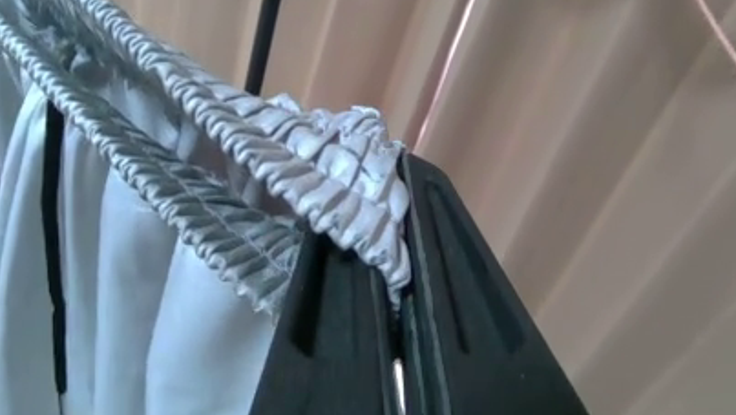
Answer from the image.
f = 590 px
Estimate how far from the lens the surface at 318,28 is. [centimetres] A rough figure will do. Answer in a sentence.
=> The surface at 318,28 lies at roughly 95 centimetres from the camera.
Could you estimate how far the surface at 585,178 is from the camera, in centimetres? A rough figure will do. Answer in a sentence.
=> The estimated depth of the surface at 585,178 from the camera is 79 centimetres.
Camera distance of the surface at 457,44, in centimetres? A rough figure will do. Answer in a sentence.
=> In this image, the depth of the surface at 457,44 is roughly 82 centimetres.
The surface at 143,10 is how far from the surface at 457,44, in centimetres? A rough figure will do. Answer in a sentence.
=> Going straight from the surface at 457,44 to the surface at 143,10 covers 67 centimetres.
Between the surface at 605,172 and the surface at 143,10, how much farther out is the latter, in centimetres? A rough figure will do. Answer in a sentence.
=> From the viewpoint, the surface at 143,10 is farther than the surface at 605,172 by approximately 36 centimetres.
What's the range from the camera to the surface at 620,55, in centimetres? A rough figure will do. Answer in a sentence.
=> Along the camera's viewing axis, the surface at 620,55 is 71 centimetres out.
